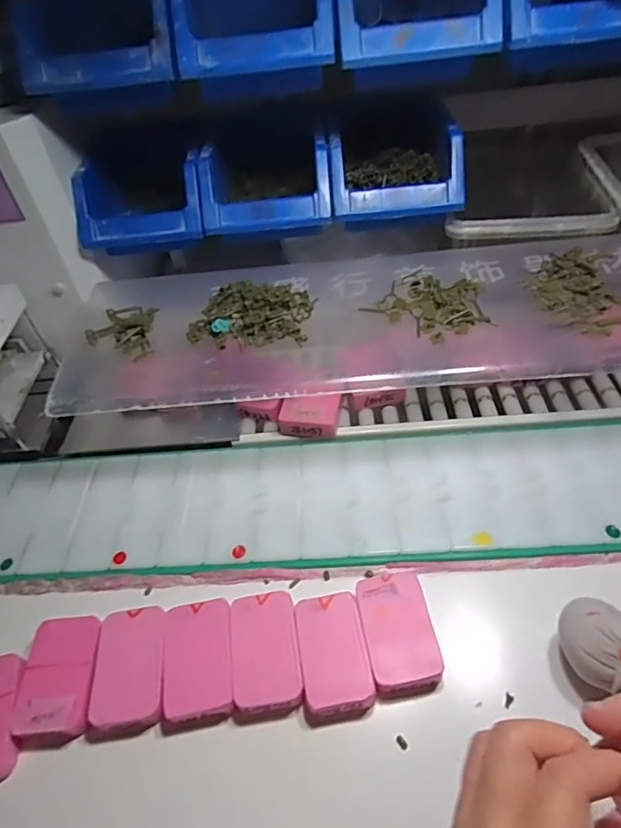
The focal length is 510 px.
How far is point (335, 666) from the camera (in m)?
0.334
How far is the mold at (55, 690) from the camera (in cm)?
35.1
